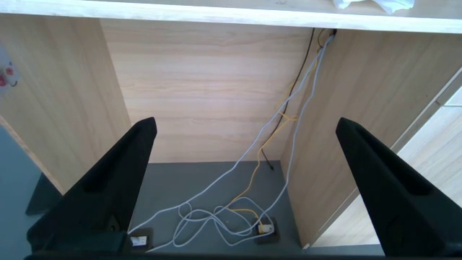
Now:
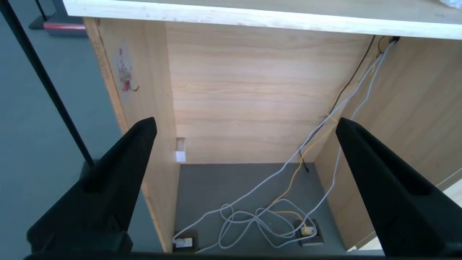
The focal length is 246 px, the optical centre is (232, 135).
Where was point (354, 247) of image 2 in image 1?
[308, 244]
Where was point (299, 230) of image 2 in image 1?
[256, 227]
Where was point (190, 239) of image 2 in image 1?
[144, 237]
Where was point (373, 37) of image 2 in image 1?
[312, 31]
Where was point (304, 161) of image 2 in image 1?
[267, 159]
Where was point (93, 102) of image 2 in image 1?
hidden
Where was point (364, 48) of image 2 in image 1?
[307, 43]
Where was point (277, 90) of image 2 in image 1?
[227, 87]
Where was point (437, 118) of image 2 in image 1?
[363, 111]
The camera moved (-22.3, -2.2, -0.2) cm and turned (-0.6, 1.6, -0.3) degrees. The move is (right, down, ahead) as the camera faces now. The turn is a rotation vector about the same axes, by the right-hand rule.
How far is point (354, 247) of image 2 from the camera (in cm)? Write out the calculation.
Match in image 1: (308, 244)
Lens distortion: small
Corrected for the turn = (308, 244) rotated by (0.6, -1.6, 0.3) degrees = (300, 240)
Shift in x = 300 - 354 = -54 px
Pixels from centre = 300 - 232 = 68 px
Depth = (focal length * move right - pixels from centre * move ahead) / shift = (246 * (-22.3) - 68 * (-0.2)) / (-54) = (-5485.8 - (-13.6)) / (-54) = -5472.2 / (-54) = 101.3 cm
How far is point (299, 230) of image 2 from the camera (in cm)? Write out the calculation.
Match in image 1: (256, 227)
Lens distortion: small
Corrected for the turn = (256, 227) rotated by (0.6, -1.6, 0.3) degrees = (249, 224)
Shift in x = 249 - 299 = -50 px
Pixels from centre = 249 - 232 = 17 px
Depth = (focal length * move right - pixels from centre * move ahead) / shift = (246 * (-22.3) - 17 * (-0.2)) / (-50) = (-5485.8 - (-3.4)) / (-50) = -5482.4 / (-50) = 109.6 cm
